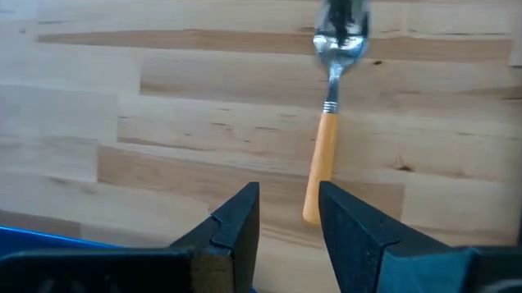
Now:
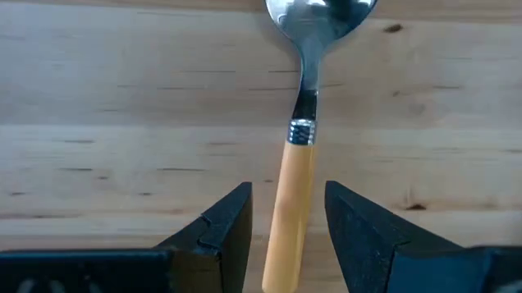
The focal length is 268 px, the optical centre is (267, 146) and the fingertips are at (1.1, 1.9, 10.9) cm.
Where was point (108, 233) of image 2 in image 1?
[223, 163]
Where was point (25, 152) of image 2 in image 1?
[198, 112]
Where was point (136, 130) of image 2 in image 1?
[249, 105]
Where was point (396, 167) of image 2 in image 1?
[387, 138]
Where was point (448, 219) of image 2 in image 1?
[431, 181]
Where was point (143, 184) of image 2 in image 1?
[247, 135]
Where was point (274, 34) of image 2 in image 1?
[319, 64]
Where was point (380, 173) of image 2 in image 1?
[376, 141]
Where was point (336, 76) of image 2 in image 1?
[349, 84]
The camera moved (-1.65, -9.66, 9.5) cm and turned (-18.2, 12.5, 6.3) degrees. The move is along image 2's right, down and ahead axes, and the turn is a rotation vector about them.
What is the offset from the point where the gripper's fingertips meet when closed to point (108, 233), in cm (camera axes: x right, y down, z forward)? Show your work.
In image 1: (223, 163)
Lens distortion: small
Corrected for the turn = (223, 163) rotated by (18.2, -12.5, -6.3) degrees = (154, 83)
Disparity in y = 83 - 233 = -150 px
Pixels from centre = 83 - 146 = -63 px
Depth = (focal length · move down - pixels from centre · move ahead) / disparity = (268 · (-9.66) - (-63) · 9.5) / (-150) = (-2588.88 - (-598.5)) / (-150) = -1990.38 / (-150) = 13.3 cm
Right of the camera = (x - centre x) · depth / focal length = (108 - 267) · 13.3 / 268 = -7.9 cm
Down from the camera = (y - centre y) · depth / focal length = (233 - 146) · 13.3 / 268 = 4.3 cm
From the fingertips = (right, down, depth) - fingertips = (-7.9, 4.3, 13.3) - (1.1, 1.9, 10.9) = (-9.0, 2.4, 2.4) cm
Would the fingertips close on that exact spot? no
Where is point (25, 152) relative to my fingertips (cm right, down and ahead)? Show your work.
In image 1: (198, 112)
Lens distortion: small
Corrected for the turn = (198, 112) rotated by (18.2, -12.5, -6.3) degrees = (110, 24)
Disparity in y = 24 - 152 = -128 px
Pixels from centre = 24 - 146 = -122 px
Depth = (focal length · move down - pixels from centre · move ahead) / disparity = (268 · (-9.66) - (-122) · 9.5) / (-128) = (-2588.88 - (-1159)) / (-128) = -1429.88 / (-128) = 11.2 cm
Right of the camera = (x - centre x) · depth / focal length = (25 - 267) · 11.2 / 268 = -10.1 cm
Down from the camera = (y - centre y) · depth / focal length = (152 - 146) · 11.2 / 268 = 0.3 cm
From the fingertips = (right, down, depth) - fingertips = (-10.1, 0.3, 11.2) - (1.1, 1.9, 10.9) = (-11.2, -1.6, 0.3) cm
Would the fingertips close on that exact spot? no
